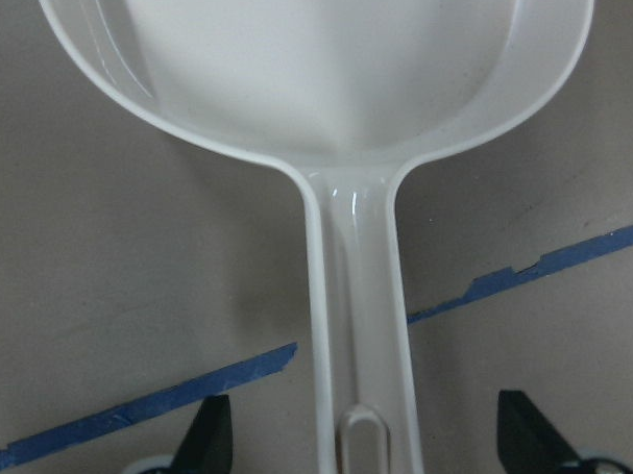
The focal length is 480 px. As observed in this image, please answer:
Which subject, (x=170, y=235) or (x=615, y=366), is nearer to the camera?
(x=170, y=235)

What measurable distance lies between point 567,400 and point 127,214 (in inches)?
8.92

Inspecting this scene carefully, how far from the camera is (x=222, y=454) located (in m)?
0.134

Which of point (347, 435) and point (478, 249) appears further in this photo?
point (478, 249)

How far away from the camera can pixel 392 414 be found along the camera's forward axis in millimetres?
147

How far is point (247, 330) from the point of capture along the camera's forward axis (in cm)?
21.8

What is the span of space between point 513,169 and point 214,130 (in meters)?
0.144

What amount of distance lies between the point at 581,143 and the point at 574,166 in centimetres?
1.2

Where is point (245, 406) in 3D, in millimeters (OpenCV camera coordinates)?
(-32, 76, 217)

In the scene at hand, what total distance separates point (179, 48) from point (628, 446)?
289 mm

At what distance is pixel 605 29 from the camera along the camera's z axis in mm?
243

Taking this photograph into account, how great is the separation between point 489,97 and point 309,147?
8.4 cm

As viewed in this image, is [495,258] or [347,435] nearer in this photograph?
[347,435]

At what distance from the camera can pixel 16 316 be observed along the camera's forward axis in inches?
8.15

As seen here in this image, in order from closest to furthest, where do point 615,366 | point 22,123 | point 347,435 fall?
1. point 347,435
2. point 22,123
3. point 615,366

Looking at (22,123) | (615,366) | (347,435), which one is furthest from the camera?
(615,366)

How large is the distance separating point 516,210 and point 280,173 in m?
0.117

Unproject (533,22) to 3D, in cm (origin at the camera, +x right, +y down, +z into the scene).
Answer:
(9.5, -9.4, 21.0)

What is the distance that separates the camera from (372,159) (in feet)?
0.724

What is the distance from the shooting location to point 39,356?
0.208 m

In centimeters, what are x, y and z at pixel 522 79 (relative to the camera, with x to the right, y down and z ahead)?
(8.5, -6.5, 19.8)

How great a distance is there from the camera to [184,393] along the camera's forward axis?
21.4 centimetres

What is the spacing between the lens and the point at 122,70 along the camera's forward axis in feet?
0.677
